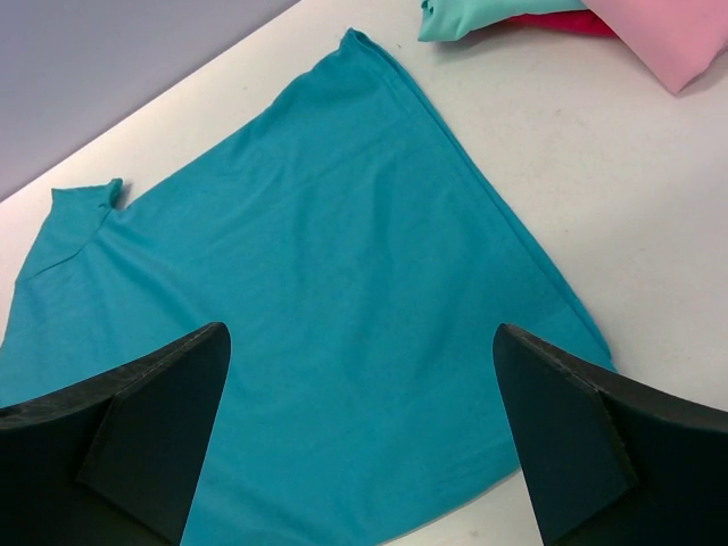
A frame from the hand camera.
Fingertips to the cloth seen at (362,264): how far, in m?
0.236
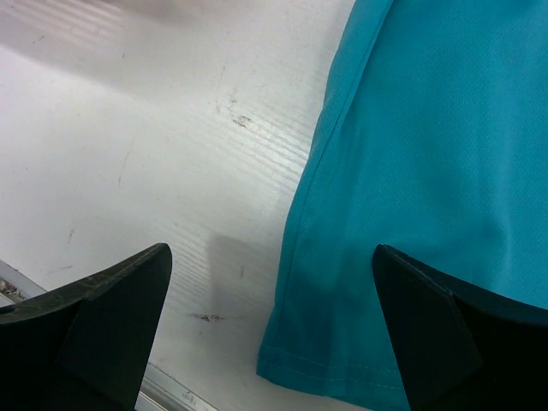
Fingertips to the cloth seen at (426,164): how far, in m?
0.085
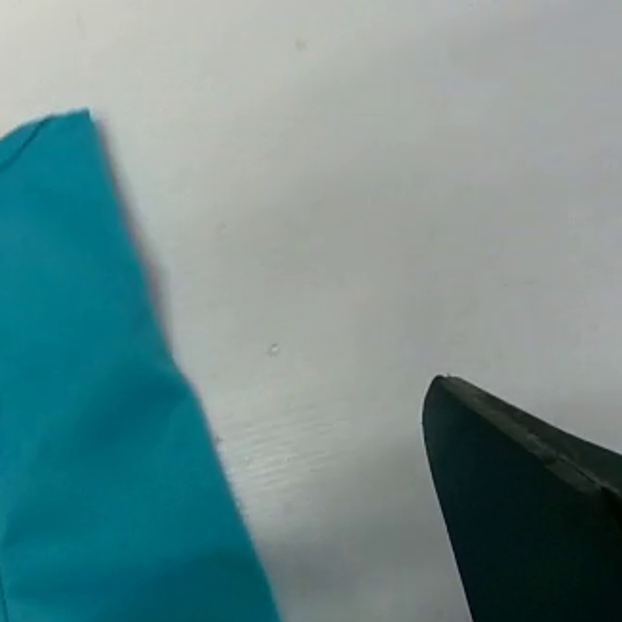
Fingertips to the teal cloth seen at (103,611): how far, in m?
0.144
